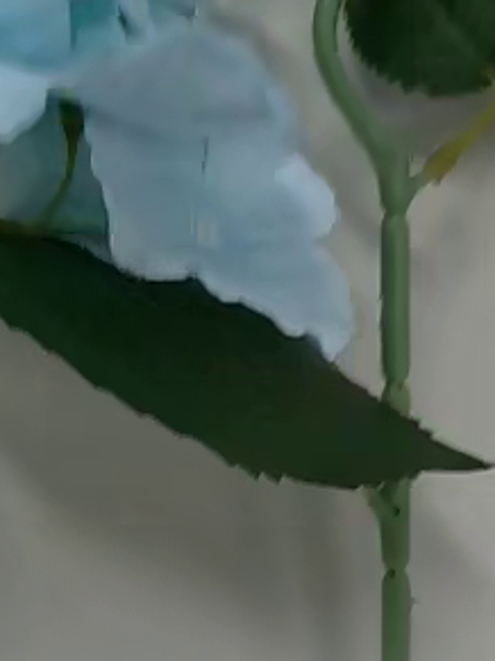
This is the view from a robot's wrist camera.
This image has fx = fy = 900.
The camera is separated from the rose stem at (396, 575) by 17 cm.
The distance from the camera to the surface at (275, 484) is 19 cm.
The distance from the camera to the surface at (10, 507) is 20 cm.
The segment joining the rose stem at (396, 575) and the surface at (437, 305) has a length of 5 cm.
